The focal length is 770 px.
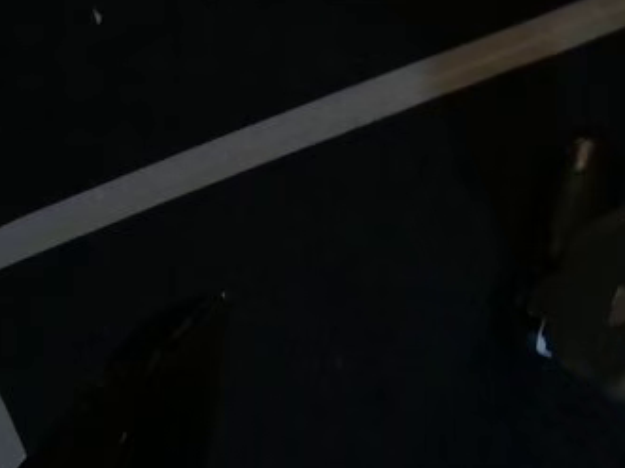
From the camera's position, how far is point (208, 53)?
64.8 centimetres

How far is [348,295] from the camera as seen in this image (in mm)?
662

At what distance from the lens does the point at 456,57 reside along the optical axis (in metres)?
0.610

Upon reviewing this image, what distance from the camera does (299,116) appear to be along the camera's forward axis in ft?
2.106

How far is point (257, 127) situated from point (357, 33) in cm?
11.3

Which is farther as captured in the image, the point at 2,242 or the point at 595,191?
the point at 2,242

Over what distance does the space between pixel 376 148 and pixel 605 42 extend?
20.1 centimetres

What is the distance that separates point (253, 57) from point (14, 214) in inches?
9.94

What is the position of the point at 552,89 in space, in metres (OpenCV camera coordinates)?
(0.193, -0.116, 0.603)

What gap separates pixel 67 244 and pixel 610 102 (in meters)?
0.475

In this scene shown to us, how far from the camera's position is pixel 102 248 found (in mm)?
695

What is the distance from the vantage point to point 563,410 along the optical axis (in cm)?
64.9

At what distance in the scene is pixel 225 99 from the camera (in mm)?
651

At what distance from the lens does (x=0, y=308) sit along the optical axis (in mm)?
726

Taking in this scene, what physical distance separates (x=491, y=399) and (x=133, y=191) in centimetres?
35.5

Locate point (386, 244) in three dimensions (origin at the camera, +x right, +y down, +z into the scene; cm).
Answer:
(6.3, 0.9, 64.9)

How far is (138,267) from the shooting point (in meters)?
0.691

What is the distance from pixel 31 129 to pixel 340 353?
1.064 feet

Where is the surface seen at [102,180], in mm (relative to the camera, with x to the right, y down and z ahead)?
(-175, -46, 684)
